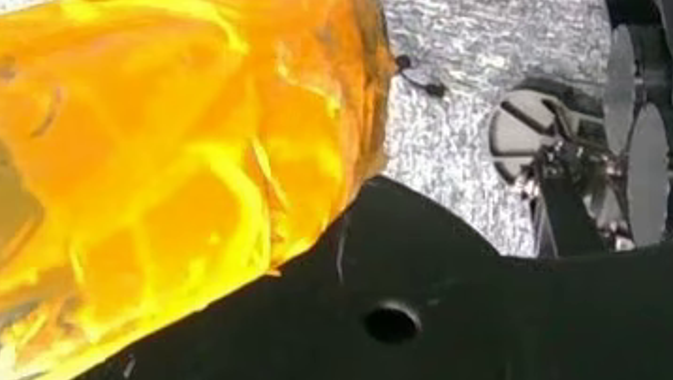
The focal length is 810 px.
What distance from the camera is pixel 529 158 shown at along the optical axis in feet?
2.653

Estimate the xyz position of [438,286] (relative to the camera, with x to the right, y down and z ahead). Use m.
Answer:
(0.018, 0.017, 0.158)

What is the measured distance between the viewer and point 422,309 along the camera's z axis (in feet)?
0.503

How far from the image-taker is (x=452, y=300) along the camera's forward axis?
0.156m

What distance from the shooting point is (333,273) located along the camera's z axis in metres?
0.158

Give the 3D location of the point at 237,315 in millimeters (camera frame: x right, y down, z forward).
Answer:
(-18, 22, 148)

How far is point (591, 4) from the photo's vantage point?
731 mm

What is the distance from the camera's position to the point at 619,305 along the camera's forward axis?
228 millimetres

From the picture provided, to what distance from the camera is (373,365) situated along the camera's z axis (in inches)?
5.61

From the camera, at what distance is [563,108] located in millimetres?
782

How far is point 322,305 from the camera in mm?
151
